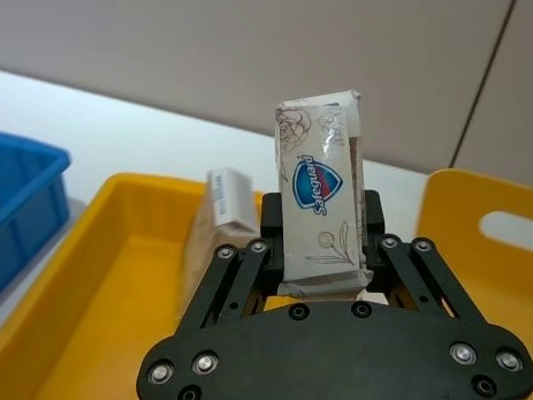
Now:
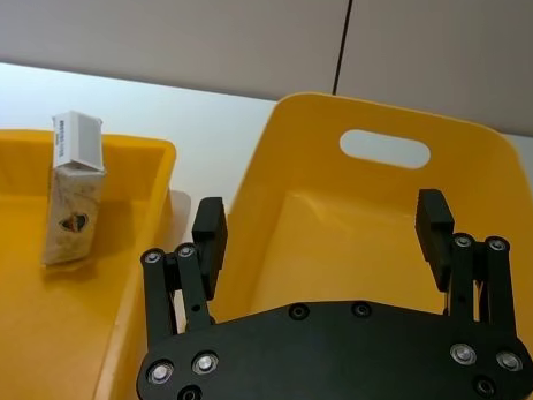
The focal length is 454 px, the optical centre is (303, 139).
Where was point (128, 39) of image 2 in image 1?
[255, 93]
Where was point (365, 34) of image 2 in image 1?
[497, 108]
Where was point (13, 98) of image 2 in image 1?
[143, 140]
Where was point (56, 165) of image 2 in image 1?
[219, 222]
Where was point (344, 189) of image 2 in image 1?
[475, 271]
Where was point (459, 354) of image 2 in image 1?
on the gripper
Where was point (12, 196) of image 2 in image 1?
[145, 239]
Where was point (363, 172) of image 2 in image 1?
[499, 255]
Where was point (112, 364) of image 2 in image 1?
out of view
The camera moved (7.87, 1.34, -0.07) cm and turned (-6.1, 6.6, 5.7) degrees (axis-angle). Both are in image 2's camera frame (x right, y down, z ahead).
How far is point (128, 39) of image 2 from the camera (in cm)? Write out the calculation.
Same point in image 1: (255, 93)
Lens distortion: small
Corrected for the turn = (255, 93) rotated by (6.1, -6.6, -5.7) degrees = (193, 50)
Shift in x = 193 - 128 = 65 px
Pixels from centre = 193 - 303 = -110 px
Depth = (focal length × move right - pixels from centre × move ahead) / shift = (454 × 7.87 - (-110) × (-0.07)) / 65 = (3572.98 - 7.7) / 65 = 3565.28 / 65 = 54.9 cm
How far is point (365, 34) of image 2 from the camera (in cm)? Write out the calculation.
Same point in image 1: (497, 108)
Lens distortion: small
Corrected for the turn = (497, 108) rotated by (6.1, -6.6, -5.7) degrees = (434, 45)
Shift in x = 434 - 365 = 69 px
Pixels from centre = 434 - 303 = 131 px
Depth = (focal length × move right - pixels from centre × move ahead) / shift = (454 × 7.87 - 131 × (-0.07)) / 69 = (3572.98 - (-9.17)) / 69 = 3582.15 / 69 = 51.9 cm
